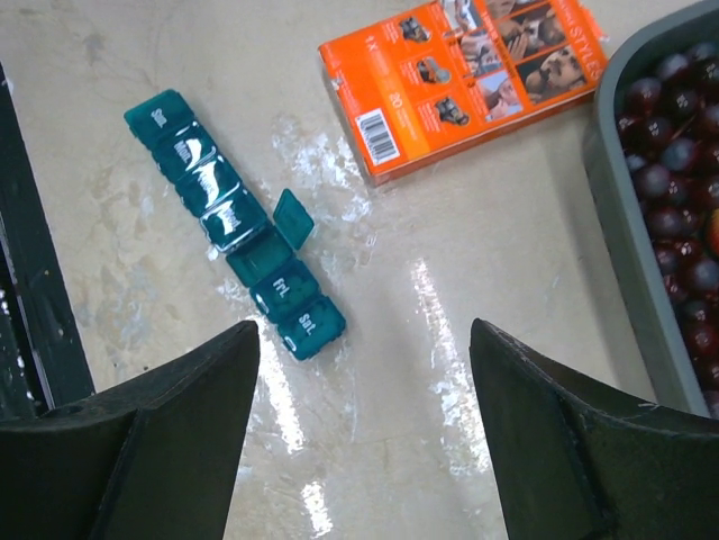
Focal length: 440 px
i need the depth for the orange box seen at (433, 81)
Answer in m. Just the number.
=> 0.289
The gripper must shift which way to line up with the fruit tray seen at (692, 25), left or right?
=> right
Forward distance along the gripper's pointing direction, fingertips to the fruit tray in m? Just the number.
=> 0.194
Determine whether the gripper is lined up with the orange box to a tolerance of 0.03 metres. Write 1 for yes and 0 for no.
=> 0
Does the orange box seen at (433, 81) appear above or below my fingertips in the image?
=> above
